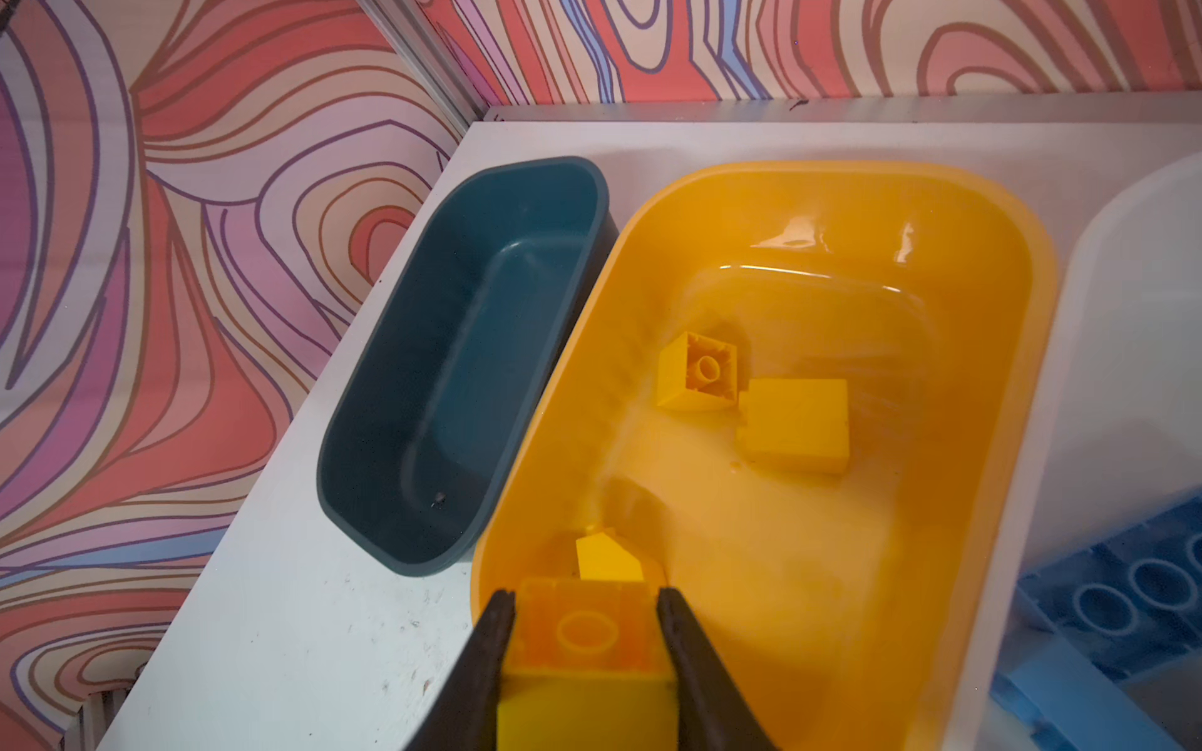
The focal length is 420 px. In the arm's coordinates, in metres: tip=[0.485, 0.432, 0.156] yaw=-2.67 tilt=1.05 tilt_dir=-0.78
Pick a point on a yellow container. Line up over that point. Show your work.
Yellow container: pixel (1021, 273)
Where the gripper would land: (571, 613)
Offset right in the picture ≈ 0.131 m
Offset up in the picture ≈ 0.092 m
Picture right, in the arm's axes = (cos(yaw), sin(yaw)) = (cos(-2.67), sin(-2.67)) = (-0.891, -0.454)
Picture up, in the arm's axes = (-sin(yaw), cos(yaw)) = (0.454, -0.891)
Move = offset right · picture right + offset up · picture up = 0.131 · (-0.891, -0.454) + 0.092 · (0.454, -0.891) = (-0.075, -0.141) m
Goal = tip + move = (0.485, 0.432) + (-0.075, -0.141) = (0.410, 0.291) m
Distance to move = √((-0.075)² + (-0.141)²) = 0.160 m
Lined up before moving (within 0.02 m)? 0.160 ≥ 0.02, so no
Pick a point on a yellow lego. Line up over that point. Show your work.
Yellow lego: pixel (586, 656)
Where the gripper would land: (571, 613)
Offset right in the picture ≈ 0.010 m
Offset up in the picture ≈ -0.006 m
Picture right, in the arm's axes = (cos(yaw), sin(yaw)) = (cos(-2.67), sin(-2.67)) = (-0.891, -0.454)
Picture up, in the arm's axes = (-sin(yaw), cos(yaw)) = (0.454, -0.891)
Move = offset right · picture right + offset up · picture up = 0.010 · (-0.891, -0.454) + (-0.006) · (0.454, -0.891) = (-0.012, 0.001) m
Goal = tip + move = (0.485, 0.432) + (-0.012, 0.001) = (0.473, 0.433) m
Distance to move = √((-0.012)² + 0.001²) = 0.012 m
Lined up before moving (within 0.02 m)? 0.012 < 0.02, so yes
